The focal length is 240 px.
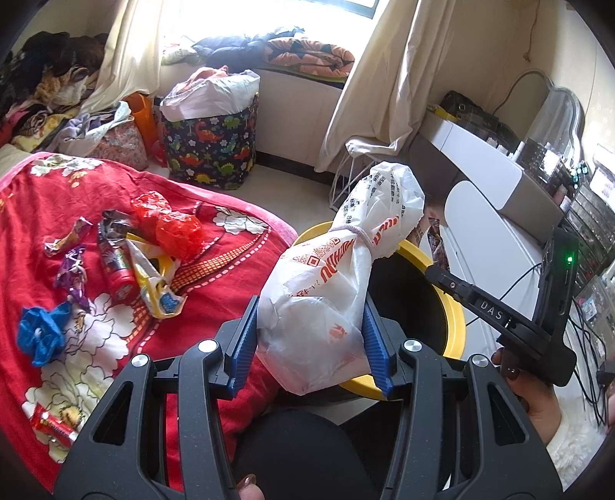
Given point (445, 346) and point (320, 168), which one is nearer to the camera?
point (445, 346)

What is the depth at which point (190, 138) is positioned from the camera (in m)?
0.965

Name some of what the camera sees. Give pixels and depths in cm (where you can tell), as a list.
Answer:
- small red packet (52,427)
- red floral bedspread (215,265): 25.7 cm
- dark red tube-shaped wrapper (115,261): 19.5 cm
- yellow-and-white wrapper (154,284): 18.1 cm
- blue plastic scrap (42,330)
- knotted white plastic bag (338,284): 10.6 cm

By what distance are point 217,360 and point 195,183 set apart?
130.1 cm

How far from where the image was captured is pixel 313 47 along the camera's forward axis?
1.019m

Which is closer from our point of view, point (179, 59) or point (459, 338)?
point (459, 338)

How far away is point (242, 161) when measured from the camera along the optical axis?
1.189 meters

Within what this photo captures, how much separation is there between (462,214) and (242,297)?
713 millimetres

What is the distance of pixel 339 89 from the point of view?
1140mm

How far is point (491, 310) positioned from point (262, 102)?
1.483 meters

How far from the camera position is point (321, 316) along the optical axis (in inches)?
3.80

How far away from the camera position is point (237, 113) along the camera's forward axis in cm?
95.4

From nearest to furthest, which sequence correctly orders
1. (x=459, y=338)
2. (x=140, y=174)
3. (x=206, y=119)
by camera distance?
1. (x=459, y=338)
2. (x=140, y=174)
3. (x=206, y=119)

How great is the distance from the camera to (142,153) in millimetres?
1132

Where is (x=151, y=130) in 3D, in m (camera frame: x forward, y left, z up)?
(1.186, 1.034, 0.761)

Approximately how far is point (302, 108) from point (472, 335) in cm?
137.7

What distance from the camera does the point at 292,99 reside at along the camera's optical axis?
121.3cm

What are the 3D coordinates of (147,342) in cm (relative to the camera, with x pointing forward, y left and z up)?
(16.9, 14.7, -9.0)
